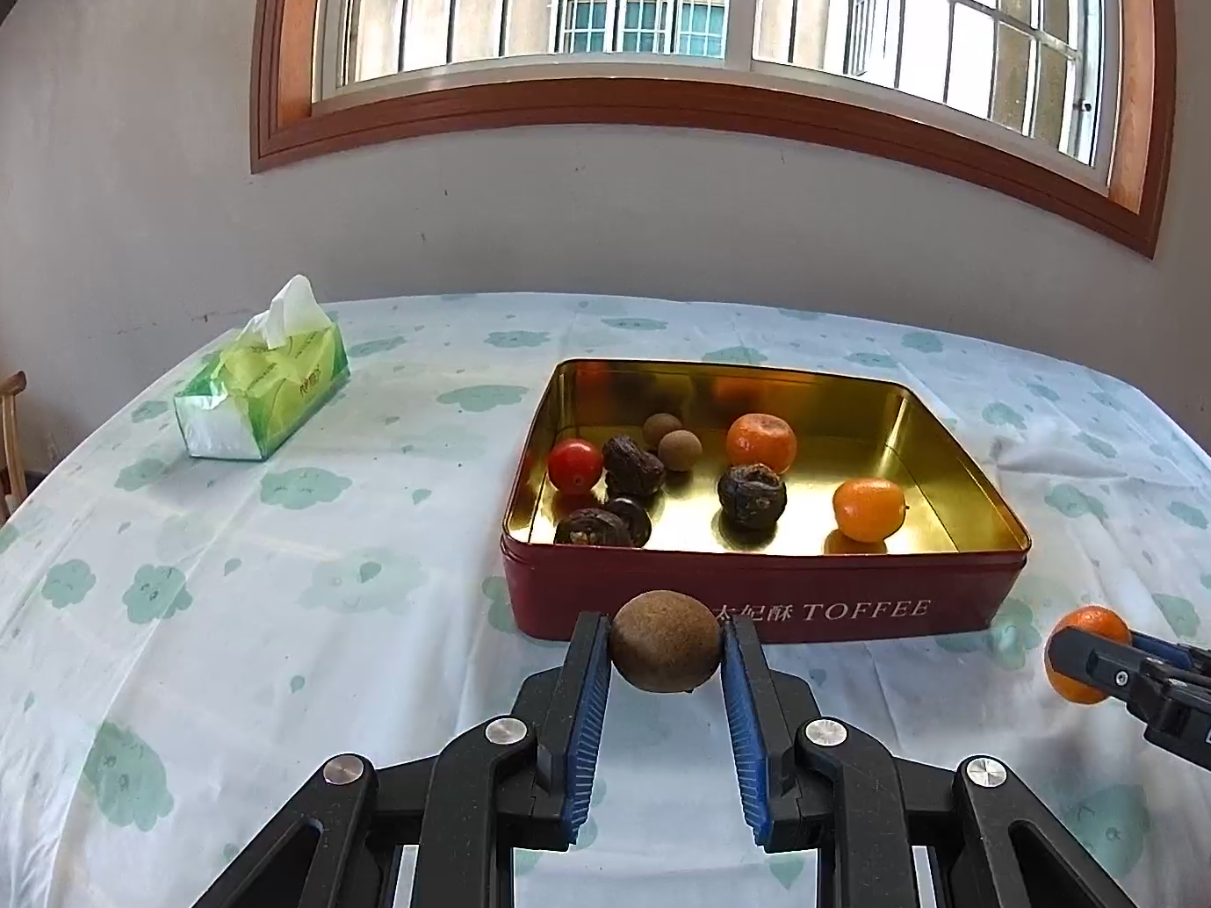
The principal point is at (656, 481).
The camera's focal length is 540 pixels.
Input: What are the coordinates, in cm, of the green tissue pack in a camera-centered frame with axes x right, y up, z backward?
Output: (-27.6, 9.2, -31.9)
